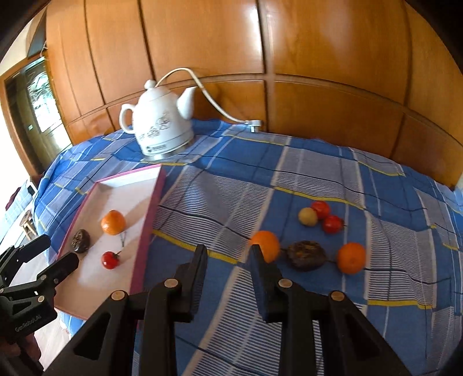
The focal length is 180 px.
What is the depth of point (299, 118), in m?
0.404
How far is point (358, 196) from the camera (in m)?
0.255
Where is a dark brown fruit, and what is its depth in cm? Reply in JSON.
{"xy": [306, 255], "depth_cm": 17.6}
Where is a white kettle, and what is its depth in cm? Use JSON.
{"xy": [161, 124], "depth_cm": 35.3}
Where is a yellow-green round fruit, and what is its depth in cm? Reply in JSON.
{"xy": [307, 217], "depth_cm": 22.6}
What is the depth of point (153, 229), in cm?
25.2
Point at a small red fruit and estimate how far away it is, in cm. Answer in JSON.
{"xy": [333, 224], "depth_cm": 21.1}
